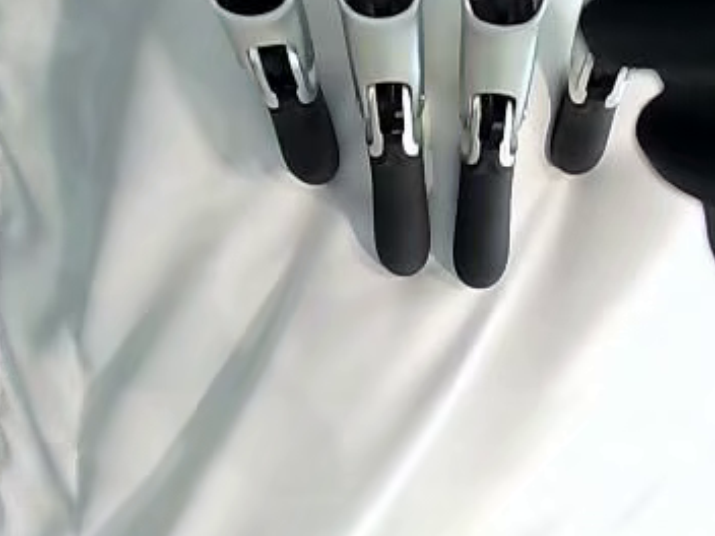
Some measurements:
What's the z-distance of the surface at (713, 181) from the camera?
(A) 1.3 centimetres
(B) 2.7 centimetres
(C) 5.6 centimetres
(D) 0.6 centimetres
C
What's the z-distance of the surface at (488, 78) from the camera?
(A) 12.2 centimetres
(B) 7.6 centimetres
A
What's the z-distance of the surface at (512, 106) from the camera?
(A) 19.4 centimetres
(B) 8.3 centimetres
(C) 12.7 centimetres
C
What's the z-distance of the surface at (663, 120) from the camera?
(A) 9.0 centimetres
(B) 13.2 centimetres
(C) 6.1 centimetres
C
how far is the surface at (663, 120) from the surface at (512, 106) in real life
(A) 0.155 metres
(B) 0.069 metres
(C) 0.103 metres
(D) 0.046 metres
B
